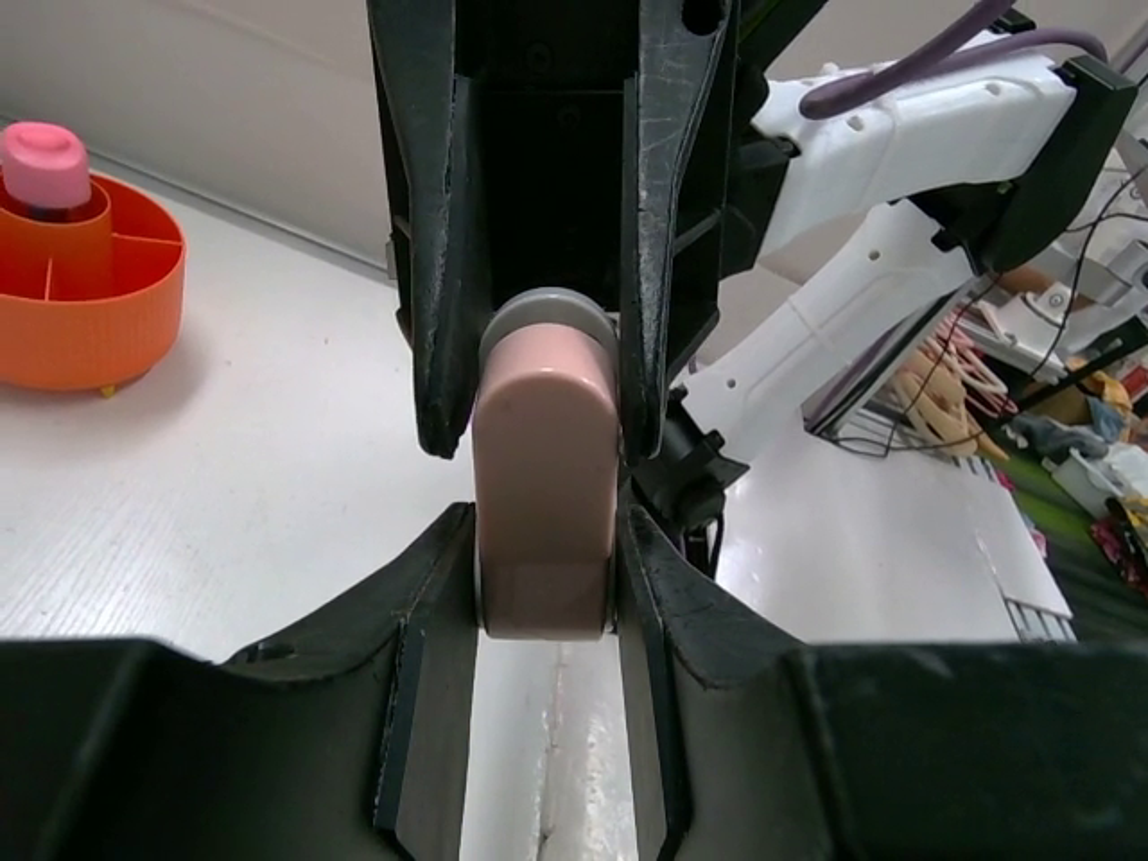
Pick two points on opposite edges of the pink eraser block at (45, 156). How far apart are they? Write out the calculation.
Actual size ≈ 4.9 cm
Opposite edges: (45, 124), (45, 208)
Apparent size = 208 - 124 = 84 px
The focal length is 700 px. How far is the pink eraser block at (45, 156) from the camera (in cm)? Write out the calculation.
Distance from the camera = focal length · actual size / apparent size = 700 · 4.9 / 84 = 40.8 cm
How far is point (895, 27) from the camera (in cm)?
62.2
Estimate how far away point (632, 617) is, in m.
0.098
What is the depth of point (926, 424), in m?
0.980
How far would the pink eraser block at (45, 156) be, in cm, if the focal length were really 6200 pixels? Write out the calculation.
Distance from the camera = focal length · actual size / apparent size = 6200 · 4.9 / 84 = 361.7 cm
